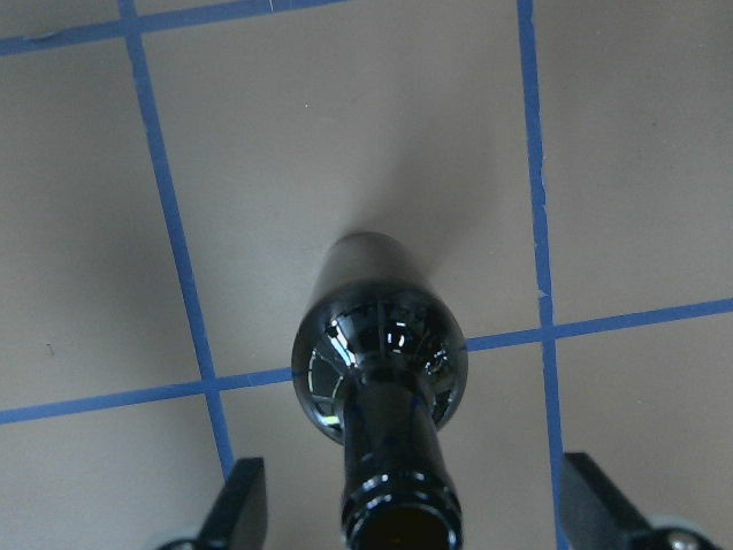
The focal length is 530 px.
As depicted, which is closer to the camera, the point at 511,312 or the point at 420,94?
the point at 420,94

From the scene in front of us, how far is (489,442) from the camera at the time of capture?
0.391 metres

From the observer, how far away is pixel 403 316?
0.199 metres

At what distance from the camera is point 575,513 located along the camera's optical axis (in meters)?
0.124

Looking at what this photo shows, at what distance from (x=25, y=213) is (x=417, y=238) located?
0.256 metres

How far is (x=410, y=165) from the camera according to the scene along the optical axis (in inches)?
13.57

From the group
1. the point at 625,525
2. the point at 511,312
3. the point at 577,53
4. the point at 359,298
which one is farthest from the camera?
the point at 511,312

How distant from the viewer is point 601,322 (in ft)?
1.221

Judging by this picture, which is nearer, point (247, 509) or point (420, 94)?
point (247, 509)

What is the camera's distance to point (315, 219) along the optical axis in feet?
1.154

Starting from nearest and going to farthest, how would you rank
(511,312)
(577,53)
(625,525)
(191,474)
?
(625,525), (577,53), (511,312), (191,474)

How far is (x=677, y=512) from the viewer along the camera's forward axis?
1.341 ft

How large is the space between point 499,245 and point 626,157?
100mm

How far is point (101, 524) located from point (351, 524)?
362mm

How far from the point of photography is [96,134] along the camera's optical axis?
0.337 m

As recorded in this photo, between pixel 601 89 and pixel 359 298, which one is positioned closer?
pixel 359 298

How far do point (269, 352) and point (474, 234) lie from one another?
163 millimetres

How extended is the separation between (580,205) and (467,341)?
0.119 m

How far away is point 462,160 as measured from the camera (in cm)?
34.5

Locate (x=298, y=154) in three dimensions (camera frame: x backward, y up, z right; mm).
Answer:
(-342, 77, -44)

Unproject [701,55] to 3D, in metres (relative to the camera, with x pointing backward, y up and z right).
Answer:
(-0.333, 0.140, 0.213)

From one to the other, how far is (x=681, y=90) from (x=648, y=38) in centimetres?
4.0

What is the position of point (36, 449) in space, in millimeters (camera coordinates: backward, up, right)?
(-385, -126, -238)
